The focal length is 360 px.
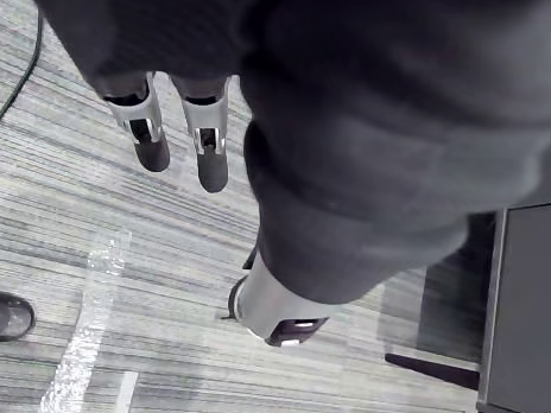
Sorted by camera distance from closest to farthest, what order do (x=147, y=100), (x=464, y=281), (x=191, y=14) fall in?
(x=191, y=14)
(x=147, y=100)
(x=464, y=281)

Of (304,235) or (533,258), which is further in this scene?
(533,258)

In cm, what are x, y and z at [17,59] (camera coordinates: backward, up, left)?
(-52.7, 21.6, 38.2)

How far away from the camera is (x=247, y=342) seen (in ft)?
2.178

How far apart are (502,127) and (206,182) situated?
17.6 centimetres

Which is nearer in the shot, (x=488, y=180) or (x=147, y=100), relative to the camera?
(x=488, y=180)

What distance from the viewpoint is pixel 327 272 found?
7.9 cm

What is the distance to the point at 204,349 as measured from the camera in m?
0.617

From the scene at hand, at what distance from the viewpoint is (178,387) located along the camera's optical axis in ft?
1.921

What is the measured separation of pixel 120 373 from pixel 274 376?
294 mm

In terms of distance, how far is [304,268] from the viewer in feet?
0.265

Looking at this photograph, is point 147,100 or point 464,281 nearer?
point 147,100

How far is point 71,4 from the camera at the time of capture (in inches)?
2.55

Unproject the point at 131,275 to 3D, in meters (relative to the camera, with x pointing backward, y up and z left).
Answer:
(-0.567, -0.115, 0.236)

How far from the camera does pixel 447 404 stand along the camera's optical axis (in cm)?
97.3

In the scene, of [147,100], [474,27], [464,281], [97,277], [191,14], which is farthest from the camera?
[464,281]

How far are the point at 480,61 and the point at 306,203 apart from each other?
1.25 inches

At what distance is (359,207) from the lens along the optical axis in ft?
0.203

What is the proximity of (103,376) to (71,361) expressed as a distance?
0.178ft

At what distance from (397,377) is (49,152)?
884 mm

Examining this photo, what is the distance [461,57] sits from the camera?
43 mm

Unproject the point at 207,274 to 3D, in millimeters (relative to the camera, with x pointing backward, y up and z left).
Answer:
(-636, -125, 124)

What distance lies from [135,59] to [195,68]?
0.046ft
